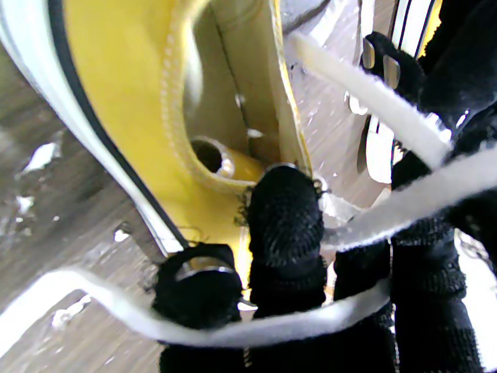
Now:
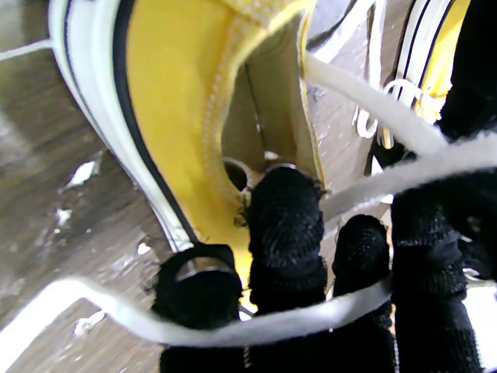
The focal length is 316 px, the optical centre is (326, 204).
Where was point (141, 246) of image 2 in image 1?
[118, 233]
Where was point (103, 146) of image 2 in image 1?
[63, 125]
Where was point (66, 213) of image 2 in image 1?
[28, 200]
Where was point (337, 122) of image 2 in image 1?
[328, 98]
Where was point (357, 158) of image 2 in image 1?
[350, 136]
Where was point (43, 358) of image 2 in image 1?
[20, 351]
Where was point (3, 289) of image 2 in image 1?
out of view
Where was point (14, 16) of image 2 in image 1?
out of view
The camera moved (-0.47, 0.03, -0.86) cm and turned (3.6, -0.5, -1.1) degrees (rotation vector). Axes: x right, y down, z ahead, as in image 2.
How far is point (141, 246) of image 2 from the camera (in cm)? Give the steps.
Match in image 1: (118, 233)
Lens distortion: small
Without the rotation = (118, 233) rotated by (-3.6, 0.5, 1.1) degrees = (120, 249)
Parallax in x = 120 - 141 = -21 px
Pixels from centre = 120 - 326 = -206 px
Depth = (focal length * move right - pixels from centre * move ahead) / parallax = (316 * (-0.47) - (-206) * (-0.86)) / (-21) = (-148.52 - 177.16) / (-21) = -325.68 / (-21) = 15.5 cm
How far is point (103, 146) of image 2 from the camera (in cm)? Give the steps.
Match in image 1: (63, 125)
Lens distortion: small
Without the rotation = (63, 125) rotated by (-3.6, 0.5, 1.1) degrees = (73, 141)
Parallax in x = 73 - 103 = -30 px
Pixels from centre = 73 - 326 = -253 px
Depth = (focal length * move right - pixels from centre * move ahead) / parallax = (316 * (-0.47) - (-253) * (-0.86)) / (-30) = (-148.52 - 217.58) / (-30) = -366.1 / (-30) = 12.2 cm
